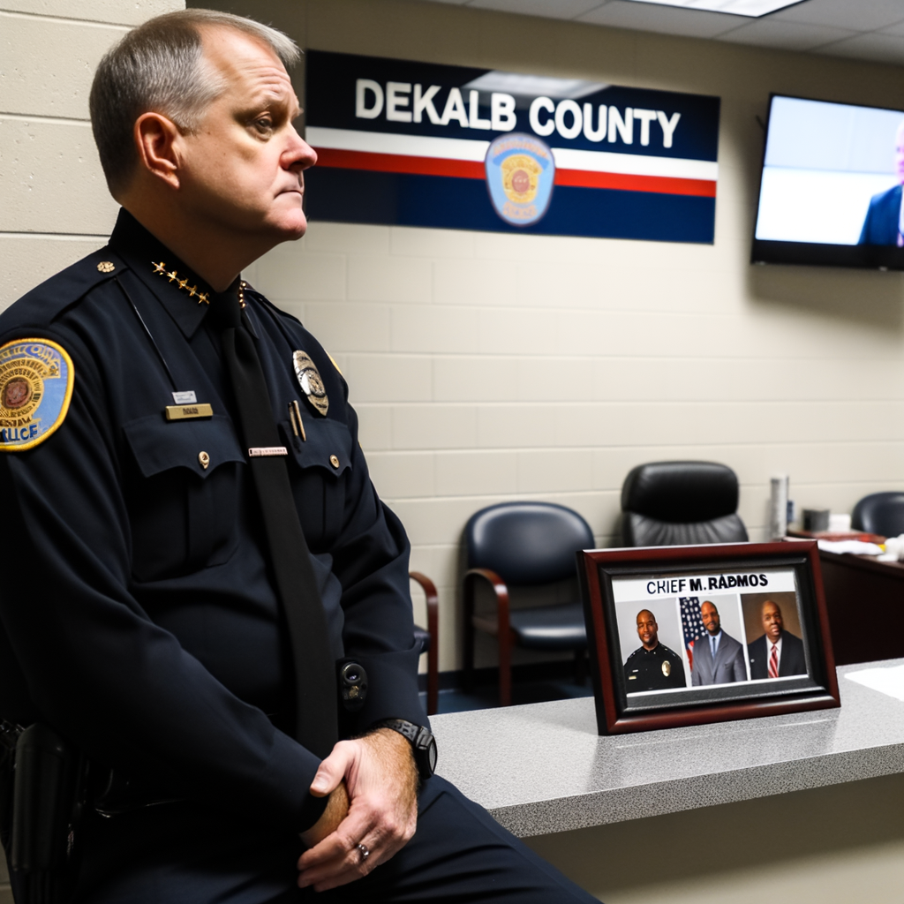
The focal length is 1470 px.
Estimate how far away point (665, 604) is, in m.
1.73
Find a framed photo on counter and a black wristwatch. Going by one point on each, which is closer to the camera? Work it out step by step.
Framed photo on counter: pixel (706, 633), depth ≈ 173.5 cm
Black wristwatch: pixel (417, 743), depth ≈ 146.7 cm
Depths: 146.7 < 173.5
Answer: black wristwatch
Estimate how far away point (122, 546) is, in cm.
134.4
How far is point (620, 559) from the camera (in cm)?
170.8
